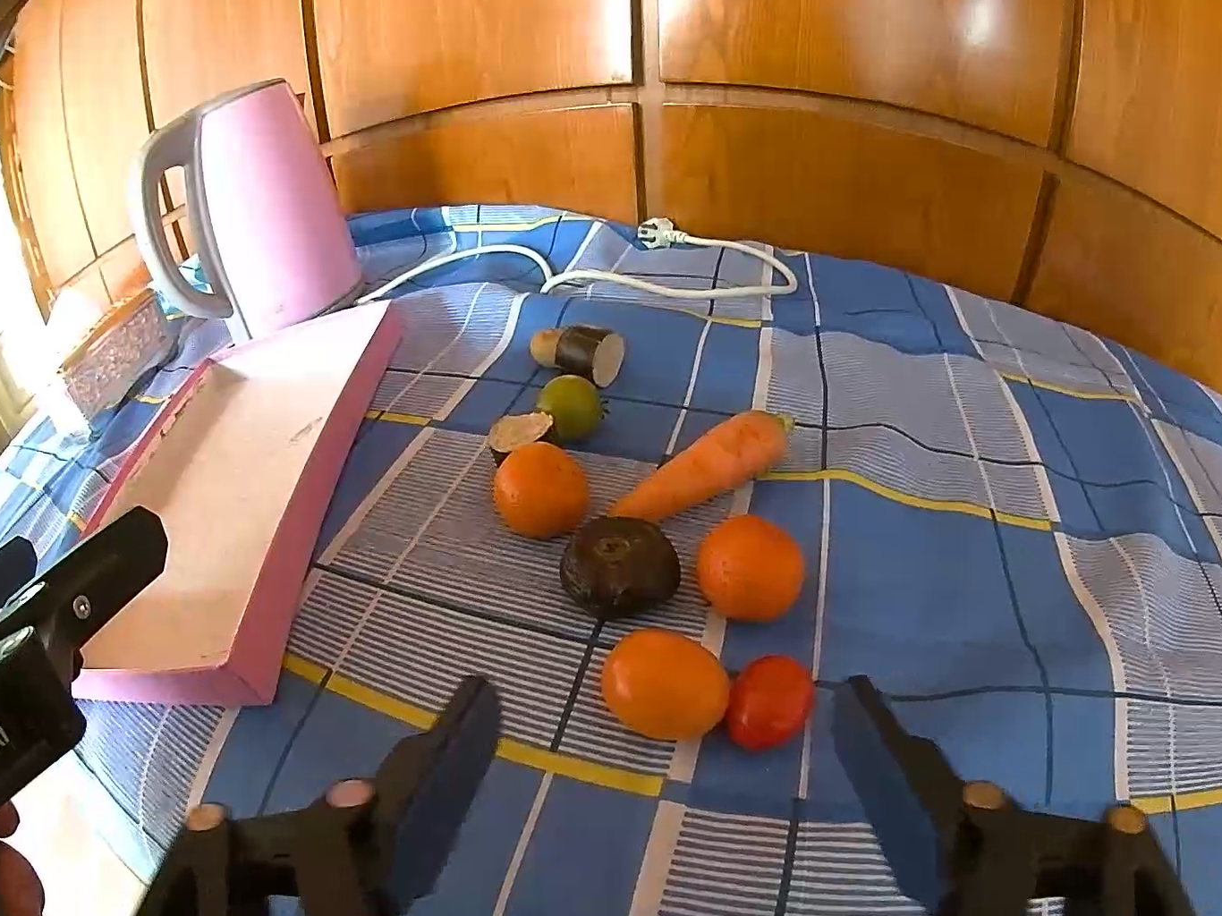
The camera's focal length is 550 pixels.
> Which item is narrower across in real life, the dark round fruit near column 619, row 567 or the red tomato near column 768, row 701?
The red tomato
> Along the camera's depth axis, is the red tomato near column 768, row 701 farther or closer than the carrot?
Closer
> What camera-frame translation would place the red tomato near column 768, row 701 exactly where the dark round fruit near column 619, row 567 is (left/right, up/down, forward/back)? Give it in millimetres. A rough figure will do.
47 mm left / 38 mm up / 35 mm forward
